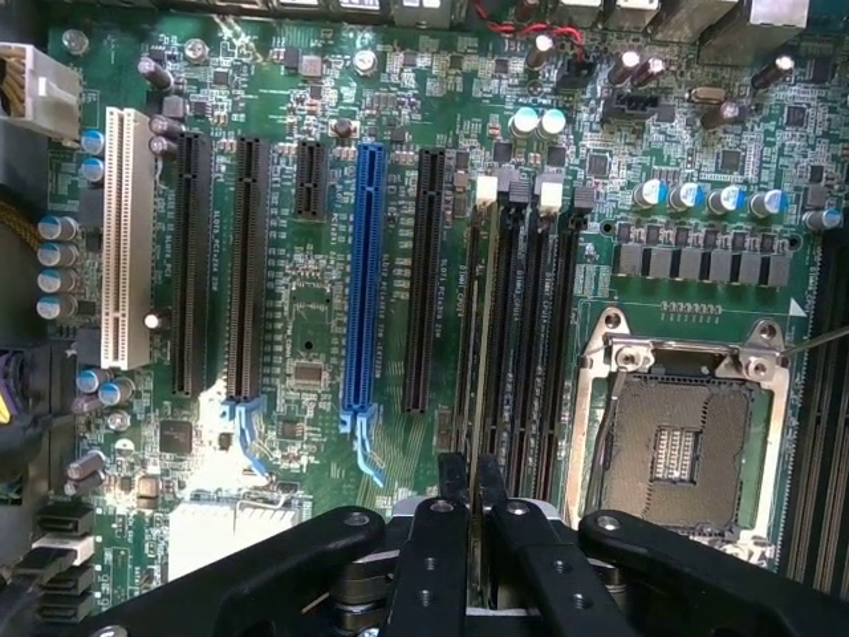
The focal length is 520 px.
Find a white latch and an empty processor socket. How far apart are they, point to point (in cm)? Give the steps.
White latch: pixel (487, 190), depth ≈ 16.4 cm
Empty processor socket: pixel (677, 439), depth ≈ 18.7 cm
Difference in the image plane ≈ 11.0 cm
Depth difference = 18.7 − 16.4 = 2.3 cm
Distance = √(difference in the image plane² + depth difference²) = √(11.0² + 2.3²) = 11.2 cm
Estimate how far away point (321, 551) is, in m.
0.092
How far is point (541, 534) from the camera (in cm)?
10.0
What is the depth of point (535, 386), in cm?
18.5
